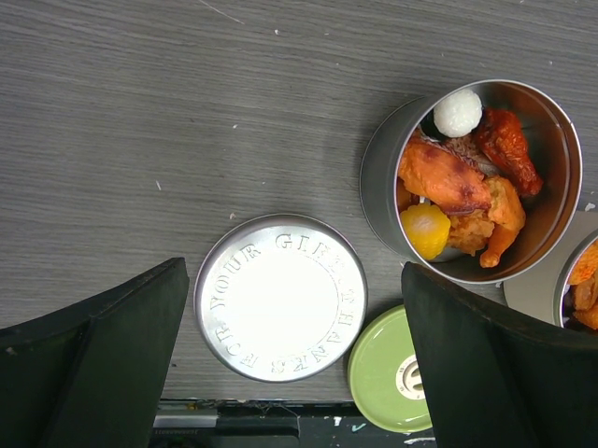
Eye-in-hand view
Q1. distance camera pixel (301, 262)
A1. Close to 0.272 m.

Q2. Depth to pixel (31, 282), please.
A2. I'd estimate 0.256 m.

Q3. 0.056 m — is pixel (419, 315) closer than that to the camera?
A3. No.

